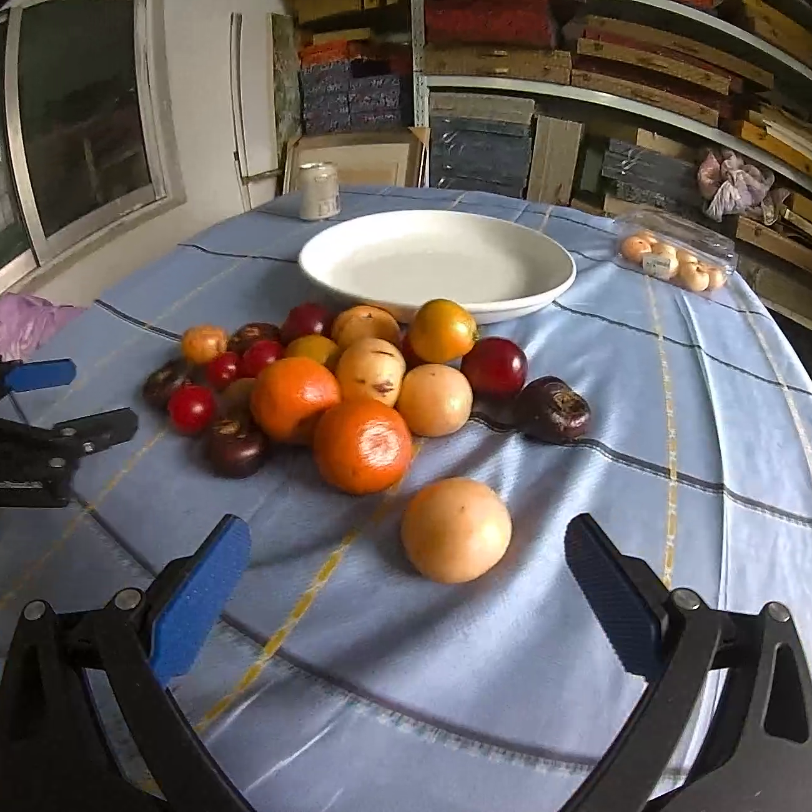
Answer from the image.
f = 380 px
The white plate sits 377 mm from the camera.
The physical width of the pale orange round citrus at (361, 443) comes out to 45 mm.
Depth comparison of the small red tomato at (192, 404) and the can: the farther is the can.
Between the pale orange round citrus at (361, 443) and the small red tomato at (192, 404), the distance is 119 mm.
